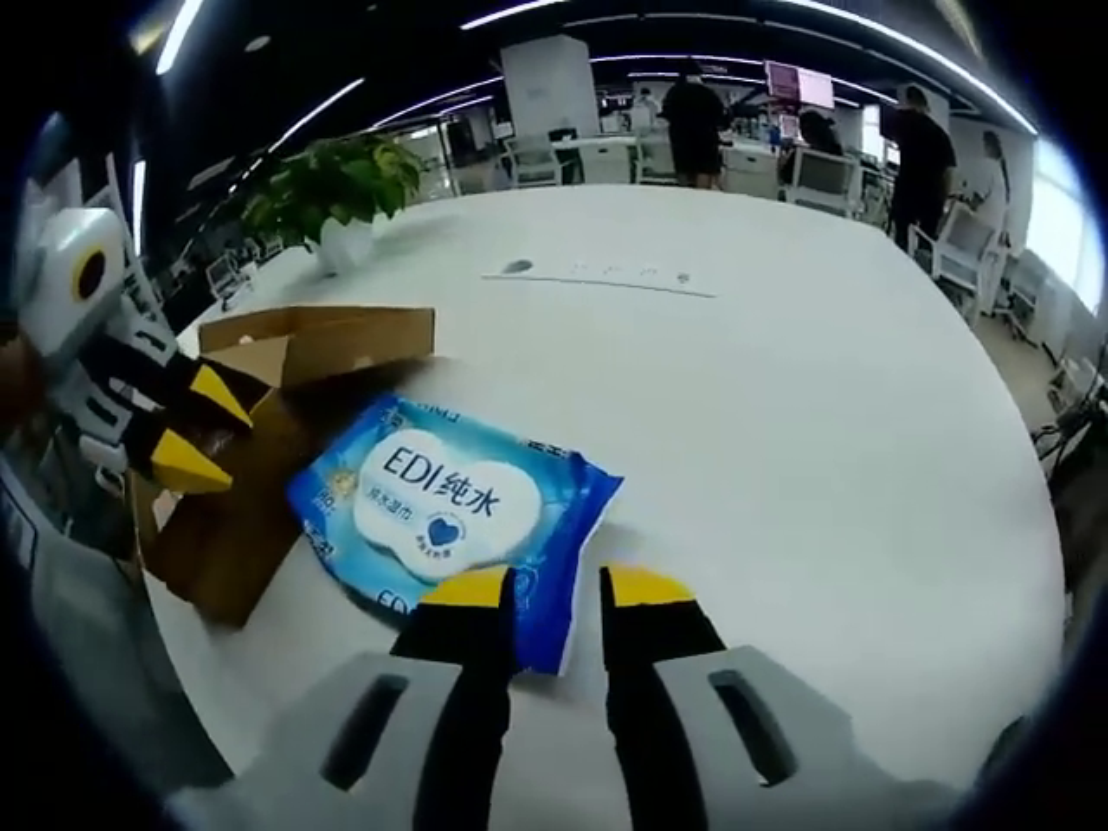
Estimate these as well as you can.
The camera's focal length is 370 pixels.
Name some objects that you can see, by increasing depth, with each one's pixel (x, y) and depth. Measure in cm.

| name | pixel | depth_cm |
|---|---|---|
| blue wet wipes pack | [412, 497] | 17.4 |
| green potted plant | [310, 198] | 47.7 |
| white office chair | [655, 165] | 243.4 |
| white office chair | [599, 163] | 249.0 |
| white office chair | [534, 161] | 275.4 |

